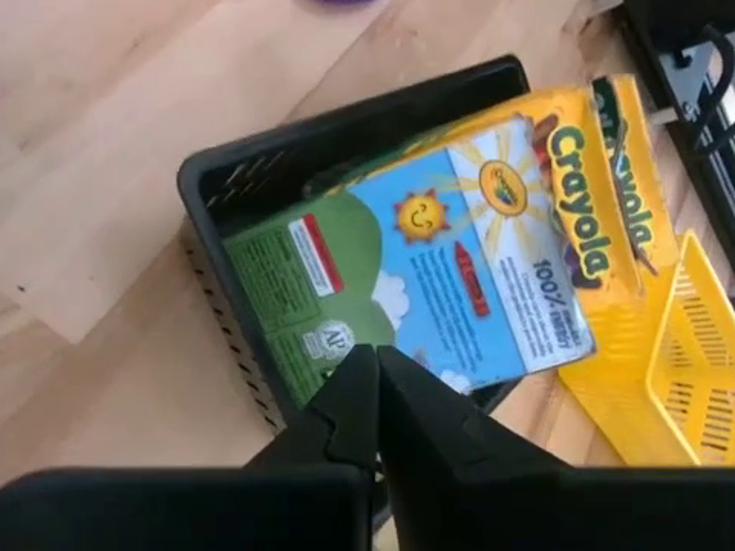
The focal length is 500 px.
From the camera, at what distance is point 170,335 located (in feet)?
0.523

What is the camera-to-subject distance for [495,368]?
153mm

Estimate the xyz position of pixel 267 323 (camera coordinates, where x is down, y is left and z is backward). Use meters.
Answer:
(0.015, 0.031, -0.148)

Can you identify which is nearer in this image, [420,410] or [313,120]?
[420,410]

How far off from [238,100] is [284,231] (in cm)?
6.9

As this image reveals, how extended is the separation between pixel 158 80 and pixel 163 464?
0.419ft

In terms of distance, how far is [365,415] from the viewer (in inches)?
2.87

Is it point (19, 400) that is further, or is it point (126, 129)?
point (126, 129)

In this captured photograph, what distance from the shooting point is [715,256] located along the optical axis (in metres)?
0.494

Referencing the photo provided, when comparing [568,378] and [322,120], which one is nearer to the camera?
[322,120]

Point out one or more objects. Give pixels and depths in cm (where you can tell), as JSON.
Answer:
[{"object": "black mesh tray", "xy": [213, 215]}, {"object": "crayon box", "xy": [354, 329], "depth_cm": 14.8}]

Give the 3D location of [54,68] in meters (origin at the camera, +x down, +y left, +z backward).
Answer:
(-0.063, 0.095, -0.143)

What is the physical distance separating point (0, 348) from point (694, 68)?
0.498 metres

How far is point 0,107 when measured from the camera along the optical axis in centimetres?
13.4

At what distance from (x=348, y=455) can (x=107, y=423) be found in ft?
0.382

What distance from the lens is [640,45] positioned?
39.2 centimetres

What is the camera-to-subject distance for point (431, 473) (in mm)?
69

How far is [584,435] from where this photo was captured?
1.048ft
